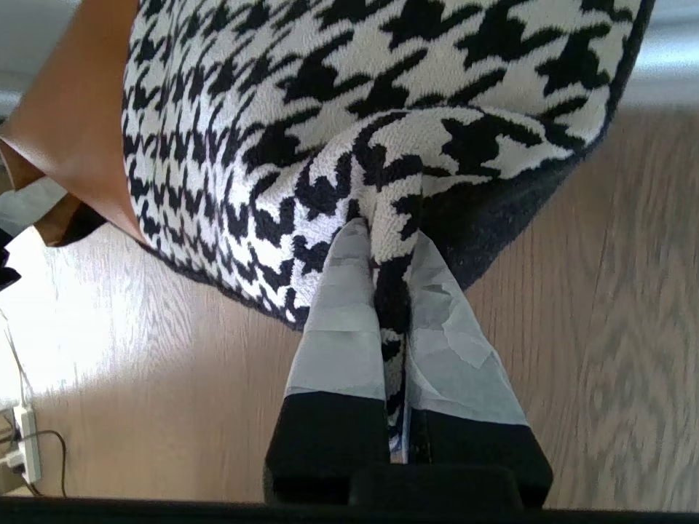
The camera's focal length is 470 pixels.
> For the surface at (62, 142) and the surface at (269, 83), whose distance to the camera is larger?
the surface at (62, 142)
> For the surface at (552, 433) and the surface at (153, 163), whose distance to the camera is larger?
the surface at (552, 433)
> For the surface at (110, 82) and the surface at (678, 397), whose distance to the camera is larger?
the surface at (678, 397)
> Please compute the straight-line distance between the surface at (678, 397) and the surface at (269, 83).
349 millimetres
> The surface at (672, 353) is how far from the camera?
331 millimetres
> Give an estimate of the distance between the surface at (153, 163) and the surface at (62, 142).
97 millimetres
> Estimate, in the real 3D scene, the distance from the surface at (552, 433) to the surface at (110, 82).
403 millimetres
